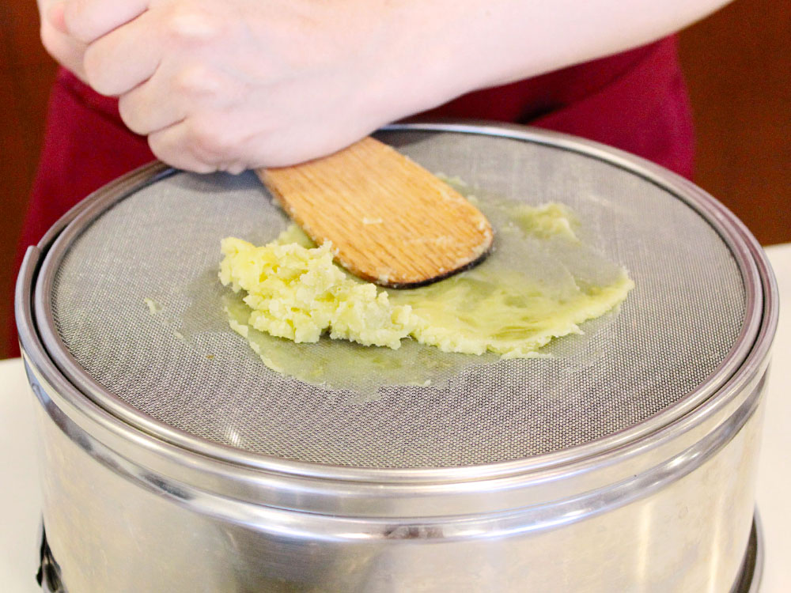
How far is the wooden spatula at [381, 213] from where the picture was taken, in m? 0.512m
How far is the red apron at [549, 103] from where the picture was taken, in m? 0.656m
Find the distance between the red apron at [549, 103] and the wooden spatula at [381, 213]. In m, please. 0.179m
